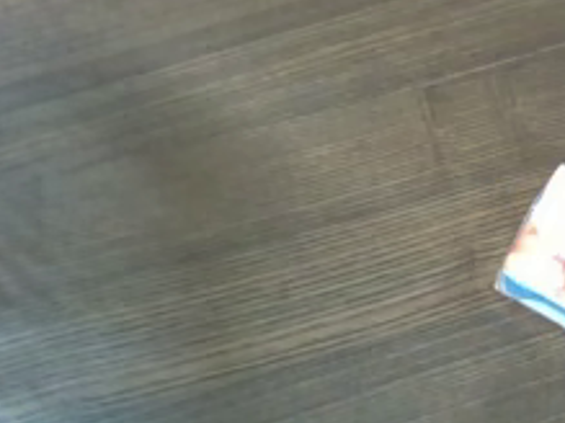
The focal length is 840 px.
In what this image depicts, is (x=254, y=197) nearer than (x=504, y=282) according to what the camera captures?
No

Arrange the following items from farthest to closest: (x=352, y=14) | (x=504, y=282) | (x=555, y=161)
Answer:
(x=352, y=14), (x=555, y=161), (x=504, y=282)

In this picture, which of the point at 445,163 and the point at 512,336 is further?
the point at 445,163

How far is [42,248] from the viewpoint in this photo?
1.182 ft

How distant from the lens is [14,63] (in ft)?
1.28

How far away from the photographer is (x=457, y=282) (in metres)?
0.33

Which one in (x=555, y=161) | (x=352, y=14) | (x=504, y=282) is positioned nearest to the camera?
(x=504, y=282)

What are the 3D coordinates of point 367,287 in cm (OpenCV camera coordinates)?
(3.5, 3.0, 33.6)

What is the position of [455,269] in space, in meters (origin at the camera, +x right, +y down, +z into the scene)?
(0.070, 0.024, 0.333)

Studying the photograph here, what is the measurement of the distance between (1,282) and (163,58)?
0.11 m

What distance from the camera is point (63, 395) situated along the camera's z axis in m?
0.34

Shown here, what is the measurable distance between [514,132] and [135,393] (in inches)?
7.26

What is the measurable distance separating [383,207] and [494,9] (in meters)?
0.11

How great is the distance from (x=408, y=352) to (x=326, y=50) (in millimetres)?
139

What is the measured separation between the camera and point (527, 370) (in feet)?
1.04

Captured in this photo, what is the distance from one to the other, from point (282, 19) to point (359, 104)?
0.182ft

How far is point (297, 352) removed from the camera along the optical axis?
1.088 feet

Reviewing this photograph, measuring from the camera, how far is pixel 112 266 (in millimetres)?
354

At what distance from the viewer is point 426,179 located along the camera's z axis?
34.7cm

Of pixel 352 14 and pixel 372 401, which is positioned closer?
pixel 372 401

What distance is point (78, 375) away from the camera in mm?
341

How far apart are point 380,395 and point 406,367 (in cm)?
1.5

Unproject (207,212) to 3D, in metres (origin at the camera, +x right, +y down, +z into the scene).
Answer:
(-0.029, 0.000, 0.356)
